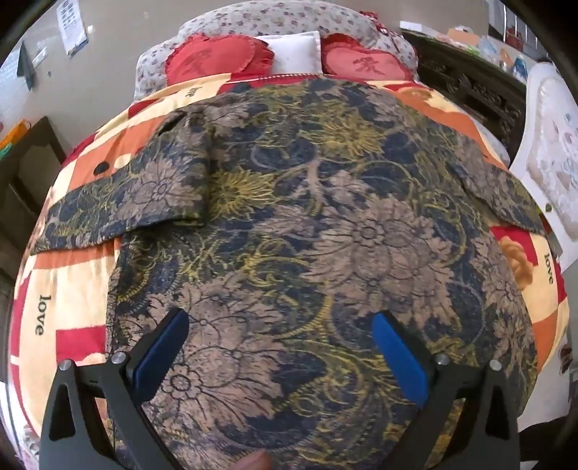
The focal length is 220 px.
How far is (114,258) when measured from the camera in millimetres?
194

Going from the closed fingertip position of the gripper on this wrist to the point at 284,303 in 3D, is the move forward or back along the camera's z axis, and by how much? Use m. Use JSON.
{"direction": "forward", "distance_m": 0.033}

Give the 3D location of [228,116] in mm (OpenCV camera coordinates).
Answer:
(-70, -180, 264)

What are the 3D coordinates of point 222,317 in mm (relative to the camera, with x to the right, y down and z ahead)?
(-44, 55, 161)

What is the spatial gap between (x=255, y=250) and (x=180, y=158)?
0.464 ft

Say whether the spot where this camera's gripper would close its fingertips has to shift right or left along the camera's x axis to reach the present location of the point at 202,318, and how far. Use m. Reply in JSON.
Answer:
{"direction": "left", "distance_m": 0.061}

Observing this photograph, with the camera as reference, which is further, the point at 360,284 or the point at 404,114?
the point at 404,114

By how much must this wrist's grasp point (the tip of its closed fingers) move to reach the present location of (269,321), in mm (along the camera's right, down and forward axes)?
(-7, 21, 27)

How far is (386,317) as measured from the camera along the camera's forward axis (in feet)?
0.319

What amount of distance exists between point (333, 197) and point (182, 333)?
179mm

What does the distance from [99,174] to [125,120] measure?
228mm

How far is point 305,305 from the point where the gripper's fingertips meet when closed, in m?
0.038

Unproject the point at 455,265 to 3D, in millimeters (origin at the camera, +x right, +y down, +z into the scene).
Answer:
(170, 18, 163)

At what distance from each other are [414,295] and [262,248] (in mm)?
136

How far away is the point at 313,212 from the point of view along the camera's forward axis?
0.673 feet

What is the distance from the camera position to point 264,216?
210mm

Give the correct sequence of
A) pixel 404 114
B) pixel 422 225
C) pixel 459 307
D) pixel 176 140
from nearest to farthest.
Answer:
pixel 459 307, pixel 422 225, pixel 176 140, pixel 404 114

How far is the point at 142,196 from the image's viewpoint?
0.207 m

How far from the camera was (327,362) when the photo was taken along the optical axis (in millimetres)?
136

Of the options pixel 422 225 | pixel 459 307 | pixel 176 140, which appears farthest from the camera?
pixel 176 140

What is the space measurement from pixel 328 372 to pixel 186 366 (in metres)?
0.104

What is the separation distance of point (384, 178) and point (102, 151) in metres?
0.457

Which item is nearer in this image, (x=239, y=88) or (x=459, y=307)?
(x=459, y=307)

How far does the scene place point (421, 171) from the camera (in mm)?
225

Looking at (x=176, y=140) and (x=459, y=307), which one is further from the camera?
(x=176, y=140)

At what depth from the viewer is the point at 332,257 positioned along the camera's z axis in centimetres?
17.8

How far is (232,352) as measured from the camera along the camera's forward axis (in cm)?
14.6
